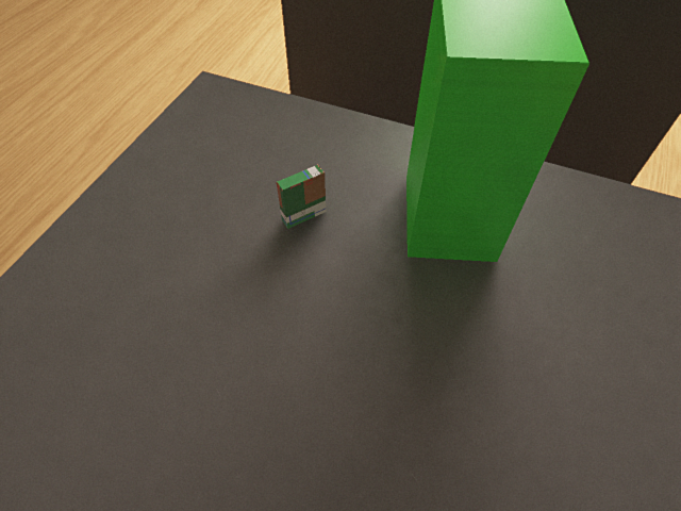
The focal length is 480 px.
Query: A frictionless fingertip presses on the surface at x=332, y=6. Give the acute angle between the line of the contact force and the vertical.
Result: 90 degrees
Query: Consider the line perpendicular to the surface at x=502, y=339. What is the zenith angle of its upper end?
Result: 0 degrees
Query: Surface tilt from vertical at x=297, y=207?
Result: 0 degrees
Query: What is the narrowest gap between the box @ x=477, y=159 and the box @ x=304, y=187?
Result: 10.0 cm
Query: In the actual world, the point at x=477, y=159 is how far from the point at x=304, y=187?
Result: 20.0 cm
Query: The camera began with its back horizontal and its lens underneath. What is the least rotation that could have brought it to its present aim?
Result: 35 degrees
